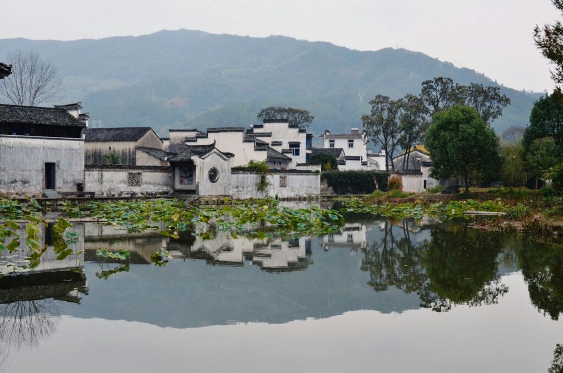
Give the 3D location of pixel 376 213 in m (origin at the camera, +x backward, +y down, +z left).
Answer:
(-30.61, 1.43, -5.12)

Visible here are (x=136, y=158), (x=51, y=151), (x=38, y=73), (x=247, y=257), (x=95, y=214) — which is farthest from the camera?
(x=38, y=73)

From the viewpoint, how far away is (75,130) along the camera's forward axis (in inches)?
1416

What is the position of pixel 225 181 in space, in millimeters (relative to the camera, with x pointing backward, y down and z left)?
(-40375, -331, 3987)

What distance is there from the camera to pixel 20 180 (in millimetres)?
33625

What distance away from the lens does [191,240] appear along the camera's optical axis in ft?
55.1

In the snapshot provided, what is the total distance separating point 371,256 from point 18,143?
26046 millimetres

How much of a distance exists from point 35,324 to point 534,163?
3082cm

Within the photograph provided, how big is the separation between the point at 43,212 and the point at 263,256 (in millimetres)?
17281

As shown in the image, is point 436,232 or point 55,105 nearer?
point 436,232

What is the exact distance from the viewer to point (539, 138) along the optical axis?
34562 millimetres

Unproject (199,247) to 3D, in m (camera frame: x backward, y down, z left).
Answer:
(-15.41, 1.64, 2.20)

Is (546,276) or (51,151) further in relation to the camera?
(51,151)

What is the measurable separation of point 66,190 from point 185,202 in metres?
7.57

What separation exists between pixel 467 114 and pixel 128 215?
2481 centimetres

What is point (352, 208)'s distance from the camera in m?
32.9

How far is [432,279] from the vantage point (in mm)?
11180

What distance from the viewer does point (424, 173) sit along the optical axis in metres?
53.0

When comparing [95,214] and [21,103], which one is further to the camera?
[21,103]

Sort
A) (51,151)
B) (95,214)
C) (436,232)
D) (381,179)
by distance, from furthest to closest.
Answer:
(381,179)
(51,151)
(95,214)
(436,232)

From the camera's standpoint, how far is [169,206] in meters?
27.8

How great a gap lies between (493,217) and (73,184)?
25119mm

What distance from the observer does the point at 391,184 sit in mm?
51438
